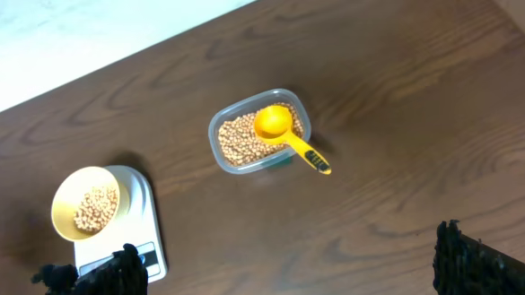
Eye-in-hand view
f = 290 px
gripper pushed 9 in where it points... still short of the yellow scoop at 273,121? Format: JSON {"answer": true}
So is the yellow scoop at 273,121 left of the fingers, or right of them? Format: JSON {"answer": "left"}
